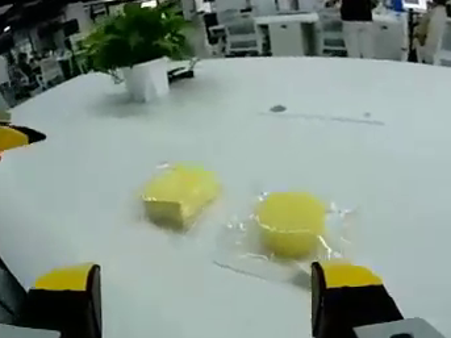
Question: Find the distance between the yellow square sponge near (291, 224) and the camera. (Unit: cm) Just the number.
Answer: 27.9

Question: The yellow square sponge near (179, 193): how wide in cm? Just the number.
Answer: 10.5

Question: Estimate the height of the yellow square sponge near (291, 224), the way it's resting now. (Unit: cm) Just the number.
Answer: 3.9

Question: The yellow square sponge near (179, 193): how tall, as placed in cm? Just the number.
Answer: 4.0

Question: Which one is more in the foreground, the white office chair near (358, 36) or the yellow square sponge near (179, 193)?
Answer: yellow square sponge

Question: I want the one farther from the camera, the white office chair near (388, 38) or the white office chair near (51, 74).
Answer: white office chair near (51, 74)

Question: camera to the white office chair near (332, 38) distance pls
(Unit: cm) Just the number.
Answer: 281.4

